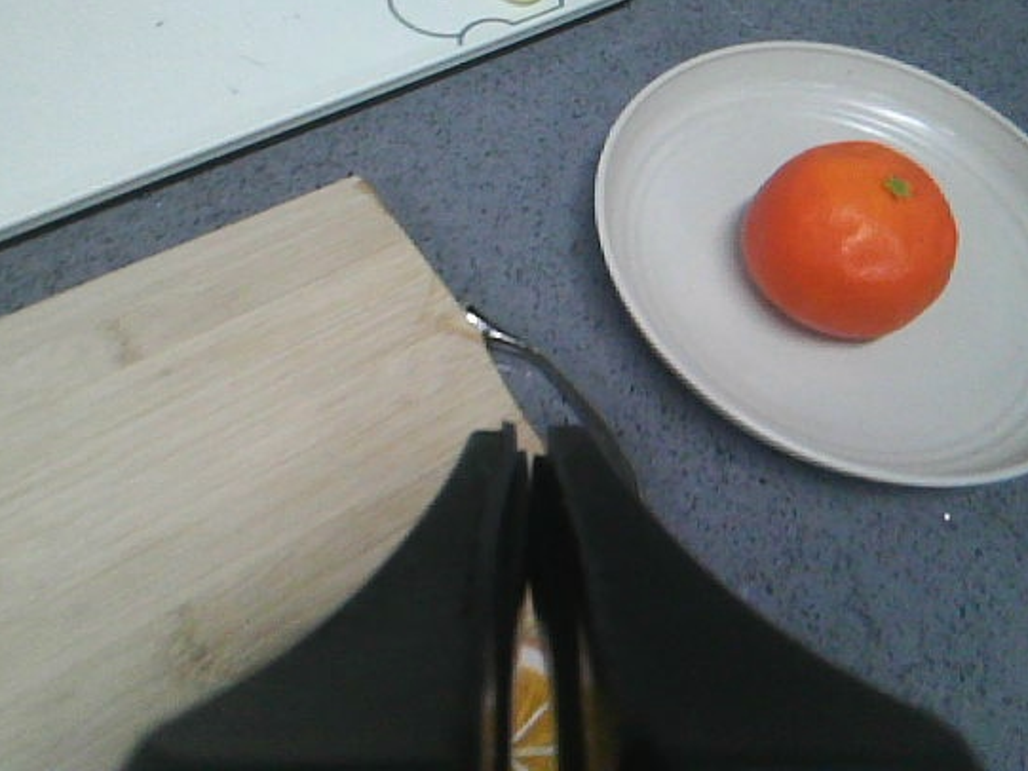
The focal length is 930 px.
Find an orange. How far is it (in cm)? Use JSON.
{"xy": [852, 234], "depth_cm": 30.6}
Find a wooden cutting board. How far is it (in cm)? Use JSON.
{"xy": [175, 456], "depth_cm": 27.1}
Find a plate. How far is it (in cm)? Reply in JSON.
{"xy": [990, 386], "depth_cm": 34.2}
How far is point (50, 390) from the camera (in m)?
0.277
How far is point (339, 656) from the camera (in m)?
0.070
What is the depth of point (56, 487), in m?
0.262
